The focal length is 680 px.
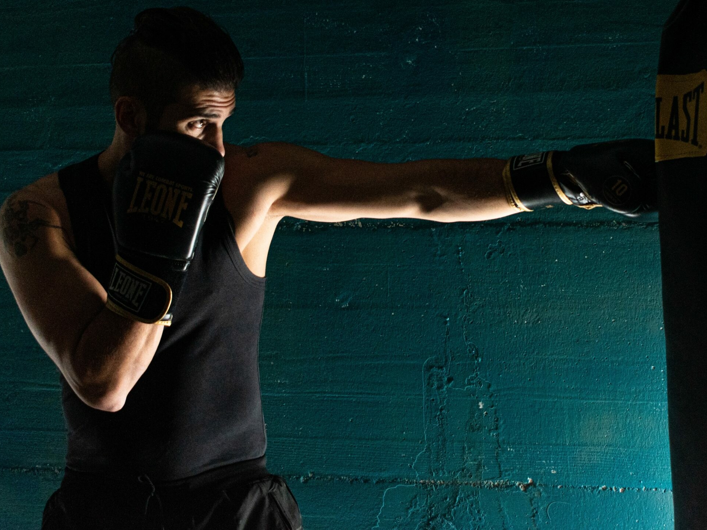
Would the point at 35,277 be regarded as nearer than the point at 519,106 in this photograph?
Yes

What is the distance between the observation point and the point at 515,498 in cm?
211

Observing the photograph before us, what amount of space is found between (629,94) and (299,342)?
1.27m

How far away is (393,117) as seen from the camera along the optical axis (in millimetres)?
2151

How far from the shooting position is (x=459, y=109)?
211cm

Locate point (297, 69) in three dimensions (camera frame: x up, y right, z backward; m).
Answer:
(0.63, -0.18, -2.20)

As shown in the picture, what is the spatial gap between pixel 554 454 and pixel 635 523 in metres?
0.31

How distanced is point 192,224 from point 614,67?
4.55ft

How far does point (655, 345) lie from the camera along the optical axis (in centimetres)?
203

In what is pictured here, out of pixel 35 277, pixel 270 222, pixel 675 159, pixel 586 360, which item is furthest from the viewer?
pixel 586 360

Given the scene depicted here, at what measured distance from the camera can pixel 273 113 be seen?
2.22 metres

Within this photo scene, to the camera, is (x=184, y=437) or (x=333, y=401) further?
(x=333, y=401)

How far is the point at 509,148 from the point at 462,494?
1095 mm

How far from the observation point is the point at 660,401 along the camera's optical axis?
79.9 inches

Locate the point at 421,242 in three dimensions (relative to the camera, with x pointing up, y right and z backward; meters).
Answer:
(0.07, 0.22, -2.15)

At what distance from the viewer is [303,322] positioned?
7.34 feet

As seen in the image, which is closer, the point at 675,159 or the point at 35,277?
the point at 675,159

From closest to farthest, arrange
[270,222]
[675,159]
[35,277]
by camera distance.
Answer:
[675,159] → [35,277] → [270,222]

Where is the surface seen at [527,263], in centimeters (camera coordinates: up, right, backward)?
(1, 54, -209)

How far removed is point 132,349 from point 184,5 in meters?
1.38

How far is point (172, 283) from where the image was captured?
1.31m

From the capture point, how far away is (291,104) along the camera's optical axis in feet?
7.24

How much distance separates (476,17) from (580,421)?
1279 millimetres
